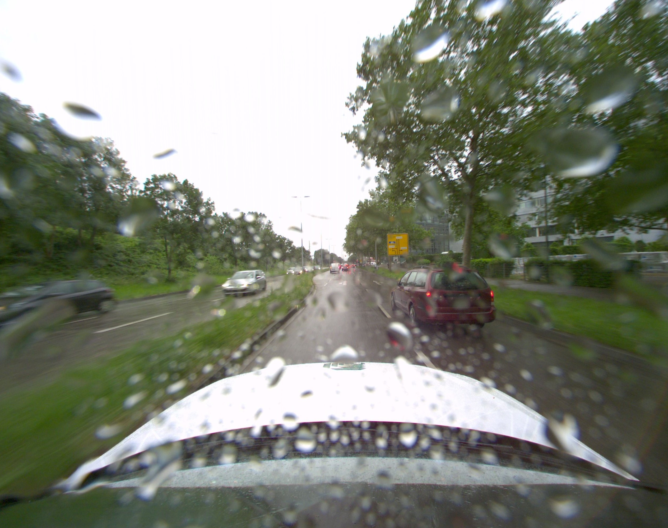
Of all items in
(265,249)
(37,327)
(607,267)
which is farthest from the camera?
(265,249)

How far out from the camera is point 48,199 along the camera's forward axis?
40.6 ft

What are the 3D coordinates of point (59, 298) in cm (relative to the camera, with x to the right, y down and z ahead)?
(-983, 124, 946)

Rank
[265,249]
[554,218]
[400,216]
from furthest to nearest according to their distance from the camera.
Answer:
[265,249], [400,216], [554,218]

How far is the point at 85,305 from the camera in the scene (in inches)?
405

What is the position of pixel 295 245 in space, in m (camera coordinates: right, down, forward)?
(-10.16, -4.69, 68.09)

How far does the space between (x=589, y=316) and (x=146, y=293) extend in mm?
21206

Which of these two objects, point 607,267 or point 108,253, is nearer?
point 607,267

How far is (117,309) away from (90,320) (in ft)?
8.51

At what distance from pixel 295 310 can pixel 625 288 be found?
644 inches

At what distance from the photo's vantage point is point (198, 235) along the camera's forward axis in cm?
2380

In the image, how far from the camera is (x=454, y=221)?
16.4 meters

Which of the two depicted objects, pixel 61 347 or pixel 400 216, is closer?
pixel 61 347

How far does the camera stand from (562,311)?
6.00m

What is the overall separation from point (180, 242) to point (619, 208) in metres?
32.1

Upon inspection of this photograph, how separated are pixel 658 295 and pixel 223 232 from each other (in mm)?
43152

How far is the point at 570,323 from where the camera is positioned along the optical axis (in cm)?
533

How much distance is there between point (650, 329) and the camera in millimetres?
4331

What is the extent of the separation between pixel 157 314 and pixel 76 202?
65.0 feet

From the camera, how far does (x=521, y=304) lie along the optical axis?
7.97 meters

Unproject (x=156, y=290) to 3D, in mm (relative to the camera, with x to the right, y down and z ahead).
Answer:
(-12720, 1900, 18769)

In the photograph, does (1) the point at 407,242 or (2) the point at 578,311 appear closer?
(2) the point at 578,311

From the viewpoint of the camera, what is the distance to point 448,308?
16.2 ft
